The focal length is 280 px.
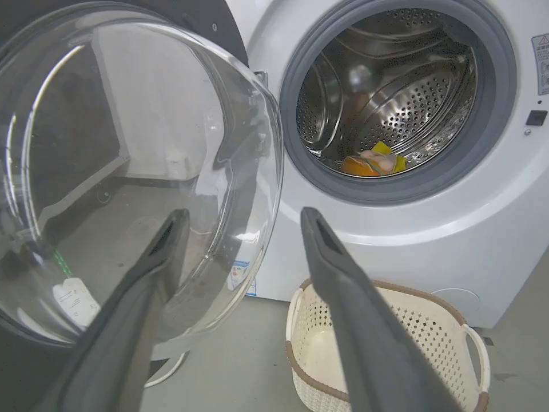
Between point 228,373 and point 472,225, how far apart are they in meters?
0.548

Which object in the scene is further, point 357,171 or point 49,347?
point 357,171

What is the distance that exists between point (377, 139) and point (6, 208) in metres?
0.827

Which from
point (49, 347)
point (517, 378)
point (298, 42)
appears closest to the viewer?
point (49, 347)

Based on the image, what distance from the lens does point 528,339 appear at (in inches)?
25.62

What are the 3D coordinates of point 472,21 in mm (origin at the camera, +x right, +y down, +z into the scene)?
(256, -239, 365)

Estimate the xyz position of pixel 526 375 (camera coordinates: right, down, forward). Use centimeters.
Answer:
(51.2, 34.3, 58.6)

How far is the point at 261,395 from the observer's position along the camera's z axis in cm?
55.0

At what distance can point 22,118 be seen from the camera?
0.477 feet

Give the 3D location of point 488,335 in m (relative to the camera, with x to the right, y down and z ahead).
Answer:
(0.483, 0.292, 0.664)

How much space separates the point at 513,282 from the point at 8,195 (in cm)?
75.7

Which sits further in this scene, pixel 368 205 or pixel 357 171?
pixel 357 171

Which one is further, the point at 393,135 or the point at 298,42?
the point at 393,135

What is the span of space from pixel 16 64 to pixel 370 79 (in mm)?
789

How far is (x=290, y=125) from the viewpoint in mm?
474

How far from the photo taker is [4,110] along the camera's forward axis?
0.139m

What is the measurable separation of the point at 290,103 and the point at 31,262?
0.404m

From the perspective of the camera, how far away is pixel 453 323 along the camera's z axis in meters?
0.532

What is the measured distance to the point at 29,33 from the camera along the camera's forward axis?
14.5cm

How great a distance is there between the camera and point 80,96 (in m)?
0.170

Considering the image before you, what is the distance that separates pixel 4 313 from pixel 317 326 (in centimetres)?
59.9

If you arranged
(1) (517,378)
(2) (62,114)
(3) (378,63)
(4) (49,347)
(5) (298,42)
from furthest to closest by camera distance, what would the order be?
(3) (378,63) > (1) (517,378) > (5) (298,42) > (4) (49,347) > (2) (62,114)

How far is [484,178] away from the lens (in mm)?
483
